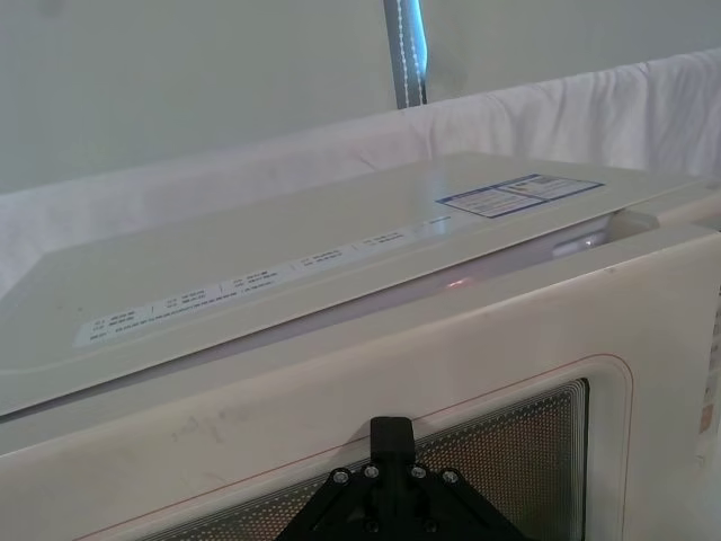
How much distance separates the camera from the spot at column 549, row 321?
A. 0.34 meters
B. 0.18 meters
B
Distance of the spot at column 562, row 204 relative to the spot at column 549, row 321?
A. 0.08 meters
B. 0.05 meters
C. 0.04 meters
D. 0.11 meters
D
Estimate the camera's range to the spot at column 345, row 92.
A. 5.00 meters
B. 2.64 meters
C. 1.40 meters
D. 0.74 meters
D
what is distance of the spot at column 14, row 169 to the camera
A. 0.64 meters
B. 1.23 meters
A
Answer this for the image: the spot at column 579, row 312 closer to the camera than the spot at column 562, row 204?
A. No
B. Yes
B
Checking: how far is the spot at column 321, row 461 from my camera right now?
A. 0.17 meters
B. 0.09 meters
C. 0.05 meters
A
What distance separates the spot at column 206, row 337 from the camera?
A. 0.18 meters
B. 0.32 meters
A
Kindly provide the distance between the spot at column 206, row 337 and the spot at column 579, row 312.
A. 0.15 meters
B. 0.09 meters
A
